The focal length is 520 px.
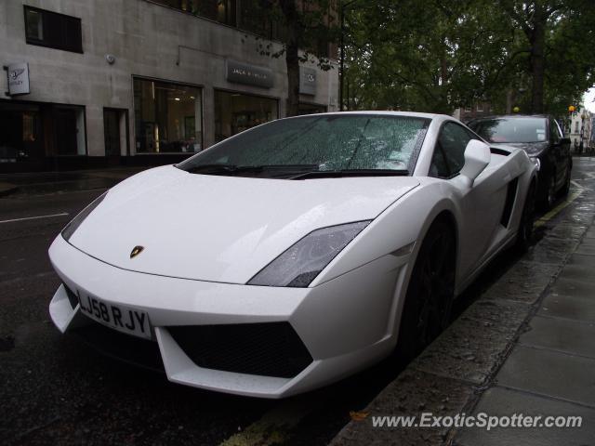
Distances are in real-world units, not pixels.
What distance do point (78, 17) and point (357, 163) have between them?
17.3 m

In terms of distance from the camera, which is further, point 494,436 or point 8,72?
point 8,72

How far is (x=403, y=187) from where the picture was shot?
7.71 ft

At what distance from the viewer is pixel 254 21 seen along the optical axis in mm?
20719

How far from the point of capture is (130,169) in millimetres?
18469

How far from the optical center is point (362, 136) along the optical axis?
3.01 meters

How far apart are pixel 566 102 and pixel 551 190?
4697cm

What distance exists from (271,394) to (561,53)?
86.2ft

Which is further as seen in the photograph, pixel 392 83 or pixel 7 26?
pixel 392 83

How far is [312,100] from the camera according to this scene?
28.8m

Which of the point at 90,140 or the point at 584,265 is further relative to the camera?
the point at 90,140

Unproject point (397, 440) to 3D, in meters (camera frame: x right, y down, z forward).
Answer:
(0.33, 0.73, 1.75)

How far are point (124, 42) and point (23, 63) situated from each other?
14.2 ft

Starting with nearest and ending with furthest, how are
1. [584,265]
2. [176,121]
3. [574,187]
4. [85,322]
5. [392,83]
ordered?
1. [85,322]
2. [584,265]
3. [574,187]
4. [176,121]
5. [392,83]

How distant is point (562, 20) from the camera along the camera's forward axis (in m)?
25.4

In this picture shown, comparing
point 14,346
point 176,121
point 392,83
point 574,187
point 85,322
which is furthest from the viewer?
point 392,83

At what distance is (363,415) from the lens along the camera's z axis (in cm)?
188

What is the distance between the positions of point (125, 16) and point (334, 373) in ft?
63.6

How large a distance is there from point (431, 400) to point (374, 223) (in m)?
0.70

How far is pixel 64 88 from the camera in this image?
55.2ft

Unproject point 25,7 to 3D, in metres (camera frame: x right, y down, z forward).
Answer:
(-8.11, -6.42, 15.59)

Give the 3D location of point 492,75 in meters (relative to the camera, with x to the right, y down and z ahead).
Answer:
(9.11, -6.89, 24.45)

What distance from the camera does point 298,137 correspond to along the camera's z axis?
10.5ft
